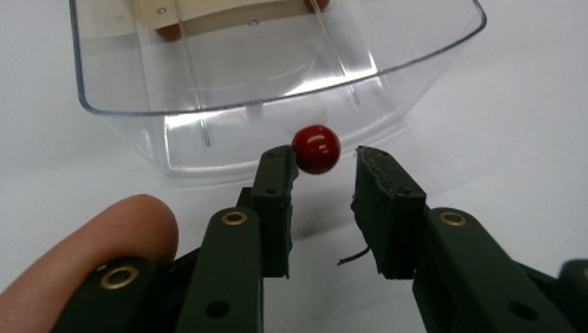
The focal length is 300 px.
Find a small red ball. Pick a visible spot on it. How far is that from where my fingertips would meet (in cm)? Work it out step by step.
Where the fingertips would meet: pixel (319, 186), depth ≈ 11.4 cm
Small red ball: pixel (315, 142), depth ≈ 9.4 cm
Forward = object depth − fingertip depth = 9.4 − 11.4 = -2.0 cm
Right of the fingertips ≈ -0.3 cm
Down from the fingertips ≈ -1.5 cm
Total distance = √(forward² + right² + down²) = √((-2.0)² + (-0.3)² + (-1.5)²) = 2.5 cm
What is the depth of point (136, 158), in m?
0.14
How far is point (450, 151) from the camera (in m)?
0.14
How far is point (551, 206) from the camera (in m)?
0.13
